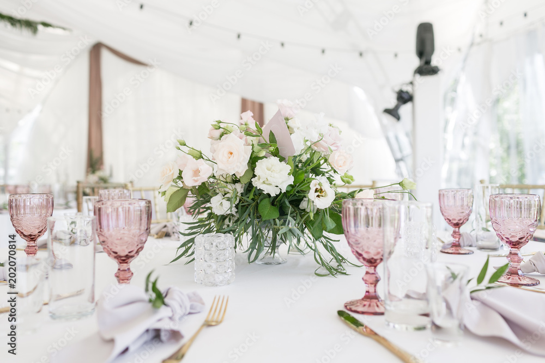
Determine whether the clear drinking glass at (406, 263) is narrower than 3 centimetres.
no
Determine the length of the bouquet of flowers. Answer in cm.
43.7
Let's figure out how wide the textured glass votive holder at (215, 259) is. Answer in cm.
6.3
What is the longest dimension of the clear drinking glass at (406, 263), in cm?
16.8
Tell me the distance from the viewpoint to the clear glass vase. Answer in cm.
104.6
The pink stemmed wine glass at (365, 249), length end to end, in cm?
16.3
